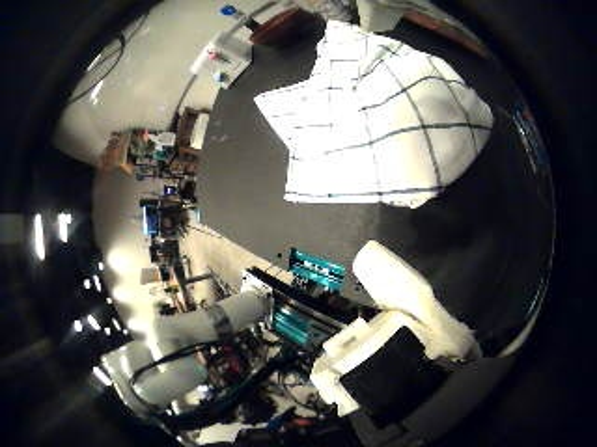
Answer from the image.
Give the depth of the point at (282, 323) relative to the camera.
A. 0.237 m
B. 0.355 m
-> B
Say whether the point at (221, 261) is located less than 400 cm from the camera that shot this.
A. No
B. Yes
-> B
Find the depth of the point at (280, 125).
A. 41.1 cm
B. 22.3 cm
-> B
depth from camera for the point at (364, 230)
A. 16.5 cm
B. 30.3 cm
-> A
